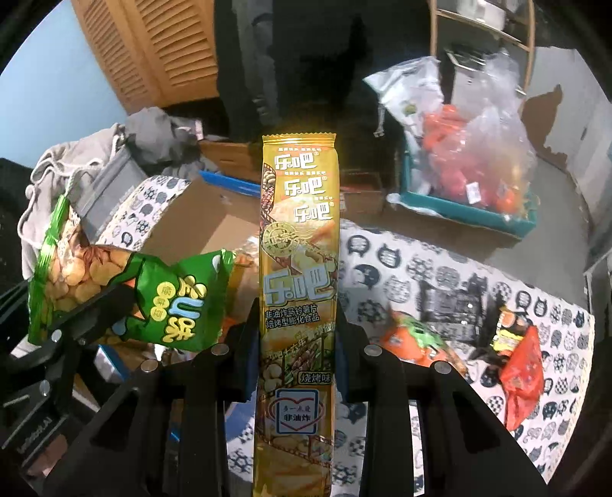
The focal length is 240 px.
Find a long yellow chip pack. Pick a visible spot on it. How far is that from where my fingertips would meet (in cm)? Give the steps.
Where the fingertips would meet: at (298, 312), depth ≈ 12.9 cm
Long yellow chip pack: at (298, 268), depth ≈ 10.0 cm
Ahead = object depth − fingertip depth = 10.0 − 12.9 = -2.9 cm
Right of the fingertips ≈ 0.0 cm
Down from the fingertips ≈ -2.8 cm
Straight-line distance = √(ahead² + right² + down²) = √((-2.9)² + 0.0² + (-2.8)²) = 4.0 cm
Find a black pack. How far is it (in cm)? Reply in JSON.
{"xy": [451, 306], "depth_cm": 25.3}
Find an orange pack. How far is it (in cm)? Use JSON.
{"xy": [417, 340], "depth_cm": 22.0}
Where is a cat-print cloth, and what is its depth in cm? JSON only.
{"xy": [421, 268], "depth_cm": 30.6}
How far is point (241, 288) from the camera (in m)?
0.349
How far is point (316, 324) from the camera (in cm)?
9.3
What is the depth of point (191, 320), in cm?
12.5
